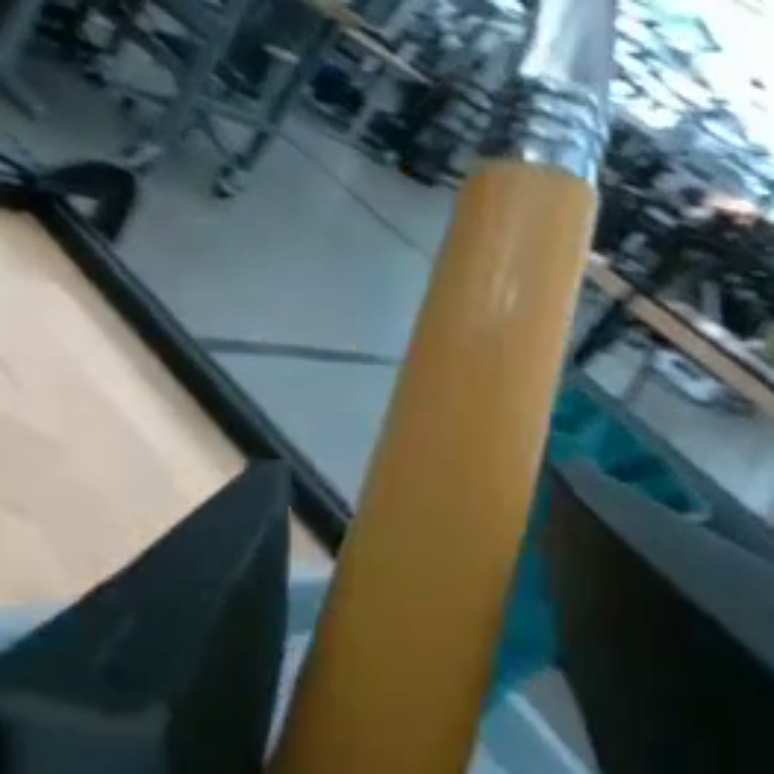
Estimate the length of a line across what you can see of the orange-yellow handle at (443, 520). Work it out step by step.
Physical span ≈ 1.5 cm
Endpoints: (361, 502), (519, 537)
Apparent span = √((519 − 361)² + (537 − 502)²) = 162 px
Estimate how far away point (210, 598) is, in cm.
7.0
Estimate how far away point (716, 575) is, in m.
0.074
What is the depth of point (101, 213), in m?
0.675
